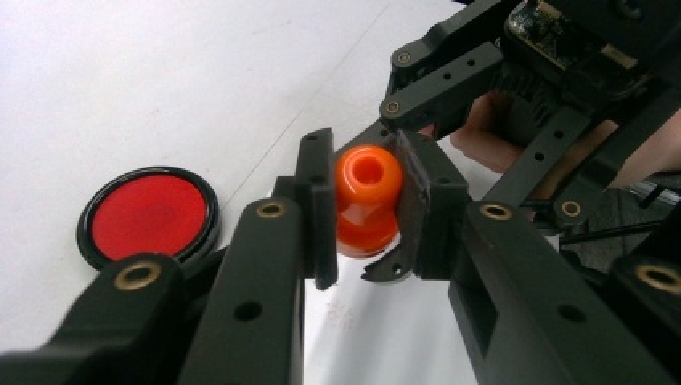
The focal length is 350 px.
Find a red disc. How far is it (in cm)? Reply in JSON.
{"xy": [150, 215], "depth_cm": 18.4}
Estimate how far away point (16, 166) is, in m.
0.20
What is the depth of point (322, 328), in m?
0.17
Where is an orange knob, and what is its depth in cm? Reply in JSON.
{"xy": [367, 166], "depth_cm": 10.6}
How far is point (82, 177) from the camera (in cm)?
20.6
